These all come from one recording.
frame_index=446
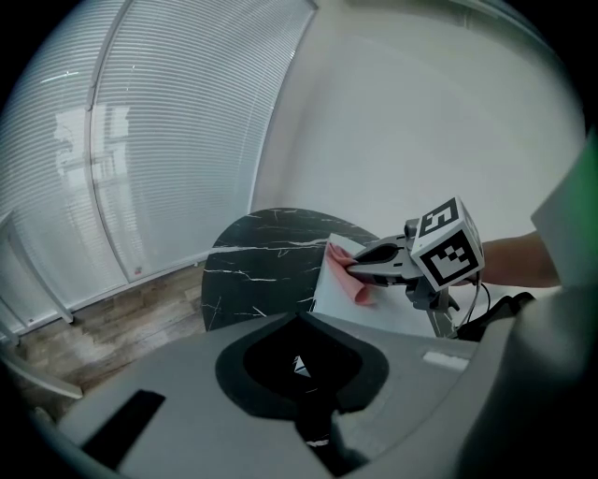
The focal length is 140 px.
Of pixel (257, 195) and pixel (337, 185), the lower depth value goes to pixel (337, 185).
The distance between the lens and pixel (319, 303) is 7.4 inches.
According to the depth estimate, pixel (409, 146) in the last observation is 25.3 inches from the camera.
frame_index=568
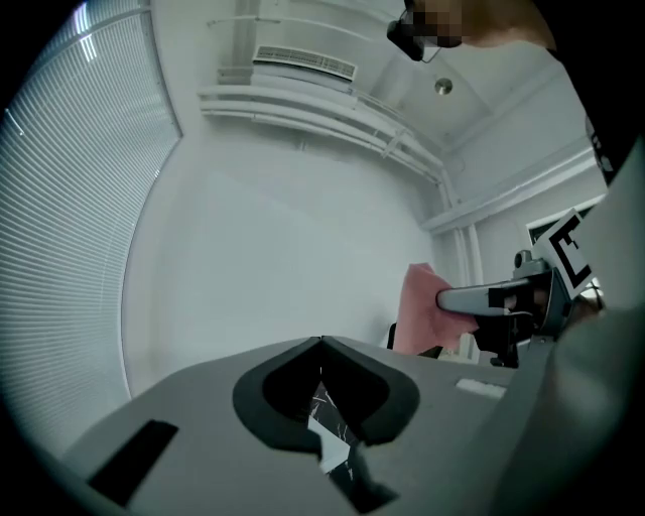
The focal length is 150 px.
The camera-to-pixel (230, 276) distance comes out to 40.5 inches.
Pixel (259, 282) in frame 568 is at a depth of 42.7 inches.
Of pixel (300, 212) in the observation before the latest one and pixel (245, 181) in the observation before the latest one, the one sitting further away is pixel (245, 181) in the observation before the latest one.
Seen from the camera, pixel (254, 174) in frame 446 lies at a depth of 42.1 inches.
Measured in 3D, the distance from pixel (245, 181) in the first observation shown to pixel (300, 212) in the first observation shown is 27.6 inches.
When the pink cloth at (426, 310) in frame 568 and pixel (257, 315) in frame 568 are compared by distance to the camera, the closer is the pink cloth at (426, 310) in frame 568.
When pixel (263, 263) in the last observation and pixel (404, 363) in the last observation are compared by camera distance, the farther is pixel (263, 263) in the last observation.
